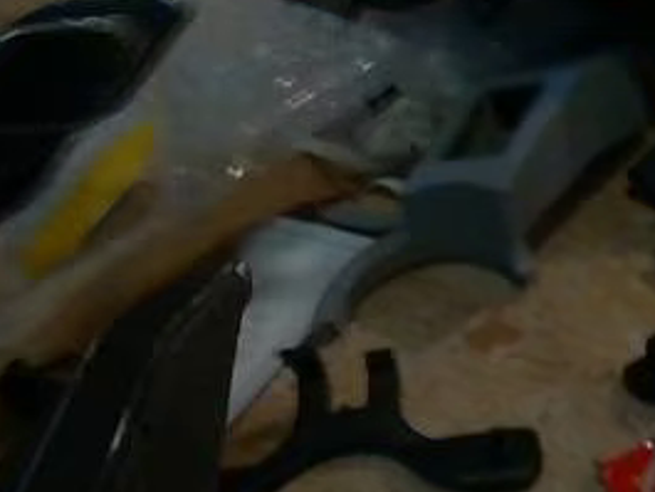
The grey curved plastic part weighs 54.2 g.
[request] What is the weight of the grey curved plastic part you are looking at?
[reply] 54.2 g
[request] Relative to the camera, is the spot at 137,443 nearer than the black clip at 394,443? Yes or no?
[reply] Yes.
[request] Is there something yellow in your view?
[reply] Yes, there is.
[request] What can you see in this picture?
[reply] A dim, blurry view of a cluttered tan surface with a grey curved plastic part, a black pronged part, clear plastic wrapping and other odds and ends.
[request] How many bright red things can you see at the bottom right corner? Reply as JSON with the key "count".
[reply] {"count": 1}
